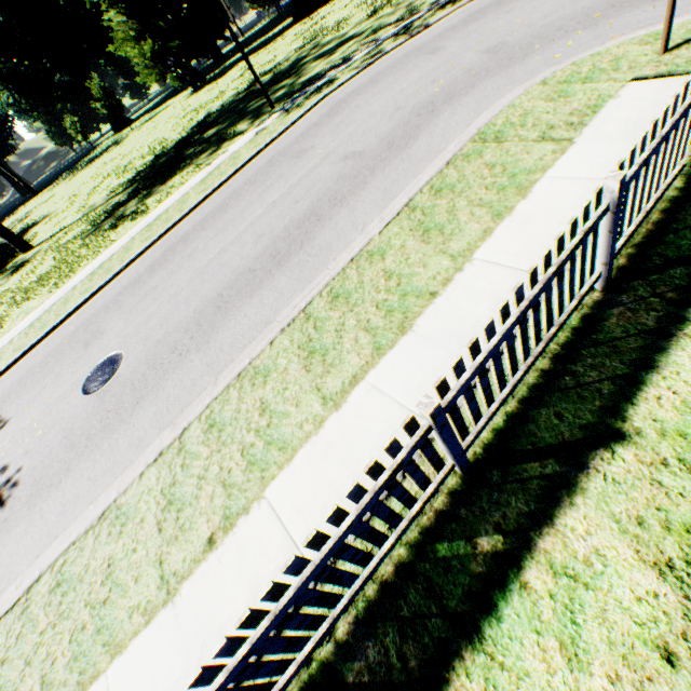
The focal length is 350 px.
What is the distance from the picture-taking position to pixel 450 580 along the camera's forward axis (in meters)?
2.81

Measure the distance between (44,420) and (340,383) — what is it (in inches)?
291

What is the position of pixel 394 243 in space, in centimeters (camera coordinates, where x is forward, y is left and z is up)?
(568, -81, 168)

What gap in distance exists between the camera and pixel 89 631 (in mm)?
3869

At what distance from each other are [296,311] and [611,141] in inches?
205

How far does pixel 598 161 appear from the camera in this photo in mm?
4758

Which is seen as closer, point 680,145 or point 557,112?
point 680,145

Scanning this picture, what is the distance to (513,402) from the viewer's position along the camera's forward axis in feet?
11.3

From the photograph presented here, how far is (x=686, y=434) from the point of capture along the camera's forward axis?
271 cm

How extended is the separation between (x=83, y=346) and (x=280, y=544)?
8.70 m

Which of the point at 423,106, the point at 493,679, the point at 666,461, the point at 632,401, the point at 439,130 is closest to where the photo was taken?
the point at 493,679

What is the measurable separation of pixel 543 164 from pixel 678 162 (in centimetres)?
167

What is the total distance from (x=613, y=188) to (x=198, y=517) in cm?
538

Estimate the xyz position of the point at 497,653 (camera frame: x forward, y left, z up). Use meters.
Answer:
(2.45, -1.07, -2.18)

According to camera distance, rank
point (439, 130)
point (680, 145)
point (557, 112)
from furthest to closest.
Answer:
1. point (439, 130)
2. point (557, 112)
3. point (680, 145)

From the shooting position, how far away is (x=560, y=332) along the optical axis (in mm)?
3631

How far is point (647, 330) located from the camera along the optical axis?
328 centimetres

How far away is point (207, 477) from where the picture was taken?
14.6ft

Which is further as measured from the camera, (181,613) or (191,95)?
(191,95)

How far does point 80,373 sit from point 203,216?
19.7 ft

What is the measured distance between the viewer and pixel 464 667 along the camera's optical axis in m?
2.47

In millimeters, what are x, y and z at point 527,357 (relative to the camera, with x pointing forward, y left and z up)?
(3307, -1741, -119)

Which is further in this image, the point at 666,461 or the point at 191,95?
the point at 191,95
